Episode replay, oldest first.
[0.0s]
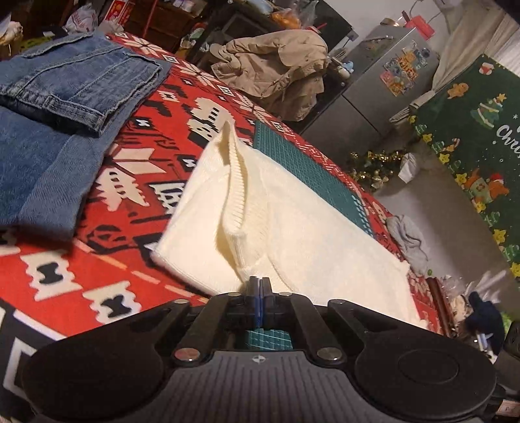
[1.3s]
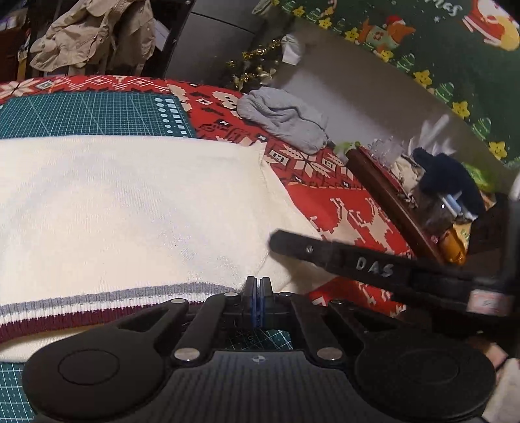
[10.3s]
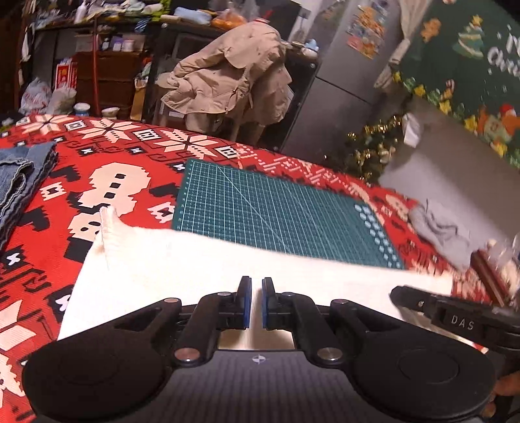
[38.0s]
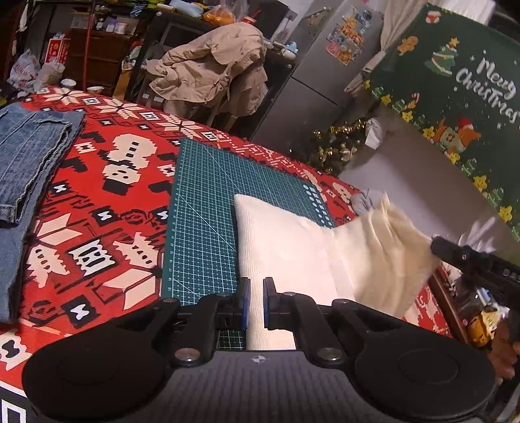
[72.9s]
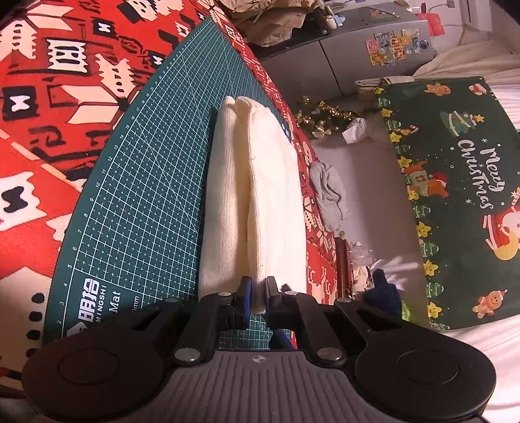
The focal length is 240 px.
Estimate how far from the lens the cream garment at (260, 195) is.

187mm

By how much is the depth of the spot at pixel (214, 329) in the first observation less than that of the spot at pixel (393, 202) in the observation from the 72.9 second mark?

1089mm

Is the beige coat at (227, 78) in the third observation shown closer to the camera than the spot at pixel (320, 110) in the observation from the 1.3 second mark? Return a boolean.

true

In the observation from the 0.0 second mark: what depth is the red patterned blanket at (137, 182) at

166mm

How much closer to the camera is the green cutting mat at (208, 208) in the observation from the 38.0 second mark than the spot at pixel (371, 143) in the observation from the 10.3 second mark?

1023mm

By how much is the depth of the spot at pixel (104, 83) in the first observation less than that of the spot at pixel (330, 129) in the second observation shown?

964mm

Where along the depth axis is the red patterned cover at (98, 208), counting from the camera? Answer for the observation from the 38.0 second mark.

210mm

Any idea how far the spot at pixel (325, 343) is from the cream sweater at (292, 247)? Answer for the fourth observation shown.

220mm

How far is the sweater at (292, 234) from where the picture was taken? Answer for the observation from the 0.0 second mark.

232mm

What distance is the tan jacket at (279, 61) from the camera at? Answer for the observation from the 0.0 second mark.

869mm

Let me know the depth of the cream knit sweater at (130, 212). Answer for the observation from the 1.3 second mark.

163mm

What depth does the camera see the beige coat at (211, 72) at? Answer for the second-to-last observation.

865mm

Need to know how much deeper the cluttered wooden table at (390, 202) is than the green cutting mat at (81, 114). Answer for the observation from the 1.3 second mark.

362mm

